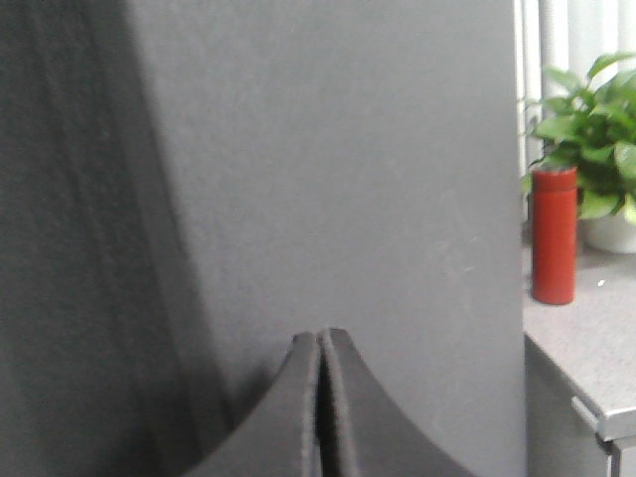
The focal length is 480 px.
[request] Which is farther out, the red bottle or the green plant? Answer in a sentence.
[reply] It's the green plant.
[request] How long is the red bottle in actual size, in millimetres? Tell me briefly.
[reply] Somewhere around 207 mm.
